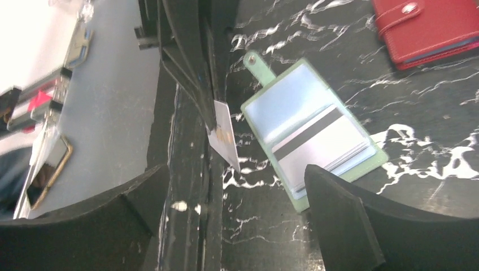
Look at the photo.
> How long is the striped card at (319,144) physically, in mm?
88 millimeters
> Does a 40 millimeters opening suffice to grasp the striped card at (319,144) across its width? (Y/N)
N
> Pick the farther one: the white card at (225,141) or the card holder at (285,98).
the card holder
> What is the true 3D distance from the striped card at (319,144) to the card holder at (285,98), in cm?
7.4 centimeters
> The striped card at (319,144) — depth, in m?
0.259 meters
